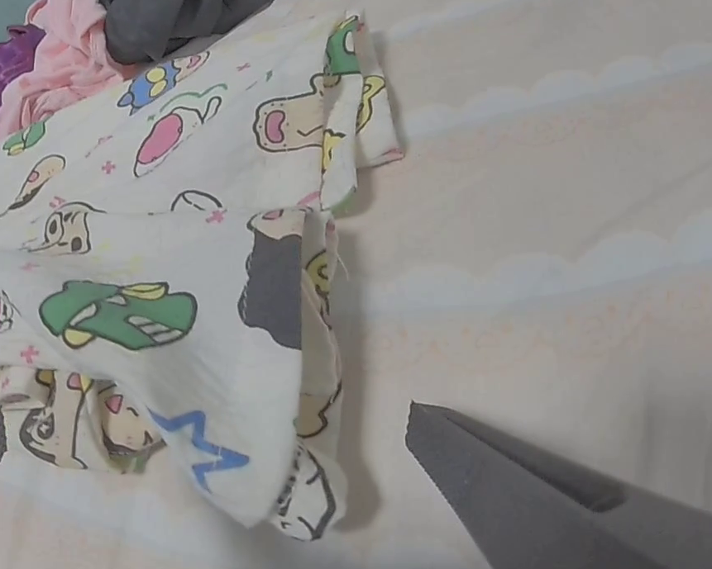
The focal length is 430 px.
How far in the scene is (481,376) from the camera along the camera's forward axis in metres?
0.121

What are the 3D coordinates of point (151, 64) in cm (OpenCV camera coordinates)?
(-16.0, -18.2, 29.3)

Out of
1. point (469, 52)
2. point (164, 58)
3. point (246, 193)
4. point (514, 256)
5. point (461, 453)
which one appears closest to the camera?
point (461, 453)

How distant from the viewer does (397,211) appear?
155 mm

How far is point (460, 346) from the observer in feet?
0.413

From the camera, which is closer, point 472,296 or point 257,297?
point 257,297

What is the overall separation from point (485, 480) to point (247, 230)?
0.088 m

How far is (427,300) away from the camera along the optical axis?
135 mm

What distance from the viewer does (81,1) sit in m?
0.246

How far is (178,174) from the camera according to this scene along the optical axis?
0.166 m

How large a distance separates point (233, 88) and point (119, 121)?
0.079 metres

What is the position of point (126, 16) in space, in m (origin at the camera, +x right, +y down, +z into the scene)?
(-0.157, -0.197, 0.242)

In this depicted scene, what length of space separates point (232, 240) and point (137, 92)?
152mm

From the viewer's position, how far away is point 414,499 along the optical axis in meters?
0.109

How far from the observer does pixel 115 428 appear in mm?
125

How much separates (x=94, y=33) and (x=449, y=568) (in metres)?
0.371

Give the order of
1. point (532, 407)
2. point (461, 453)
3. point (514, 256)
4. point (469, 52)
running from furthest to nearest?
point (469, 52)
point (514, 256)
point (532, 407)
point (461, 453)

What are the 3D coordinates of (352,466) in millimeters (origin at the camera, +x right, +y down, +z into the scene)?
(1, 49, 117)

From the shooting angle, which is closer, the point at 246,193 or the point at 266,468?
the point at 266,468

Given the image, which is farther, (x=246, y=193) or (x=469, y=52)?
(x=469, y=52)

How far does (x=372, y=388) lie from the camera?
0.127m

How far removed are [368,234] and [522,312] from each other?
0.057m

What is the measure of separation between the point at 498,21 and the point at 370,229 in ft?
0.410
